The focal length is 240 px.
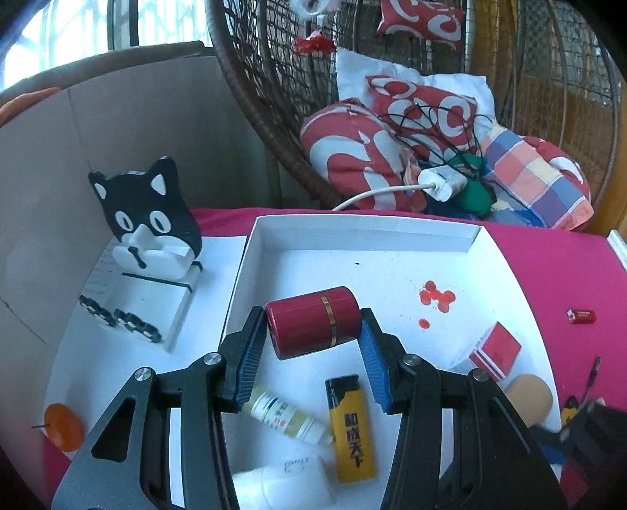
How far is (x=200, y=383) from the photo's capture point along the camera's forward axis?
0.06 meters

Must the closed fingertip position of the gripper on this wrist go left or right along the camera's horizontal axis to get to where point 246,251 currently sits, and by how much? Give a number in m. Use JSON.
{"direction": "left", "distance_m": 0.051}

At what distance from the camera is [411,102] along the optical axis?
1.721 ft

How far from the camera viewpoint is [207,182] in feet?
1.76

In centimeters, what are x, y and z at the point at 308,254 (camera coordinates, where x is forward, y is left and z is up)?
(24.3, 0.1, 0.4)

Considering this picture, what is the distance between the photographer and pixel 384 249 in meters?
0.24

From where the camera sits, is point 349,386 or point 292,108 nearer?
point 349,386

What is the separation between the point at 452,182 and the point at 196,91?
0.55 metres

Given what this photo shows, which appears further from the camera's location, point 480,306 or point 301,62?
point 301,62

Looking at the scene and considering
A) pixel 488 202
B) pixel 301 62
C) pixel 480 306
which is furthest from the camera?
pixel 301 62

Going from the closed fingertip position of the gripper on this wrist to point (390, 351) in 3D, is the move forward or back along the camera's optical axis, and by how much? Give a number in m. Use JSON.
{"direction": "back", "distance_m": 0.047}

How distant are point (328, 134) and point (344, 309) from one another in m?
0.28

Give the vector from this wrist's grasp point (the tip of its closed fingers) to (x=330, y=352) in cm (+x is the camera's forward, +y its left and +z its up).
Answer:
(4.3, -1.6, -3.8)

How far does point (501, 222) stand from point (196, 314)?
50.6 centimetres

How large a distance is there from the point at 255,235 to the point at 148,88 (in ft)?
1.14

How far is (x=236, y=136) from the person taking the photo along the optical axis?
0.68 metres

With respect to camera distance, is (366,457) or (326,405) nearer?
(366,457)

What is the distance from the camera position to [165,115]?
0.33 metres

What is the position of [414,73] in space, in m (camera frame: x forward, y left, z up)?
(0.588, -0.354, 0.626)

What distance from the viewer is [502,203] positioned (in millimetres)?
394

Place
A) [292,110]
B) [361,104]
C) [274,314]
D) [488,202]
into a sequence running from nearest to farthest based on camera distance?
1. [274,314]
2. [488,202]
3. [292,110]
4. [361,104]

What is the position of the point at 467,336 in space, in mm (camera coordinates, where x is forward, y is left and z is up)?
(176, -142, -71)

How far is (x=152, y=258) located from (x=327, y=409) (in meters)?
0.19

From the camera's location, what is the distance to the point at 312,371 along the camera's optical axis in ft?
0.54

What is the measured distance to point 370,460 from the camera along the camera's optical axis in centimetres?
10.8

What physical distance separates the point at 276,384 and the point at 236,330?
0.161 feet

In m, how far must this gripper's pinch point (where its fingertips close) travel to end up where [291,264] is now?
0.11
